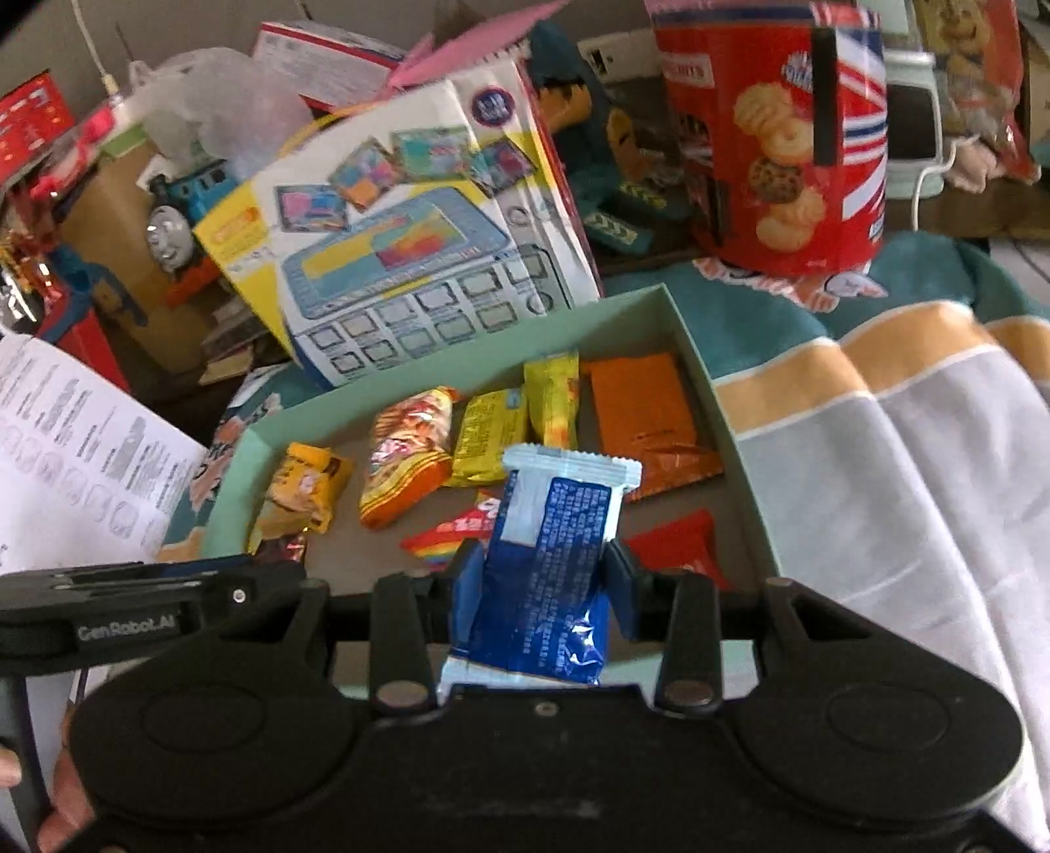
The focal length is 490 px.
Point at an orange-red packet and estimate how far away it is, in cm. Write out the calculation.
Pixel: (647, 424)
Edge pixels: (601, 434), (688, 407)
Apparent span = sqrt((688 - 601)^2 + (434 - 407)^2) = 91 px
Physical span ≈ 5.6 cm
Distance from the camera = focal length * physical span / apparent span = 490 * 5.6 / 91 = 30.2 cm
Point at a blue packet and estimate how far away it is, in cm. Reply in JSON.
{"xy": [541, 620], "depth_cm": 13.5}
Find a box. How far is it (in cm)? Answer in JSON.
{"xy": [420, 226], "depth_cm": 34.9}
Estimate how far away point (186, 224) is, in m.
0.47
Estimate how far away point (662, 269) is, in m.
0.43
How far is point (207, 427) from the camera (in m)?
0.61
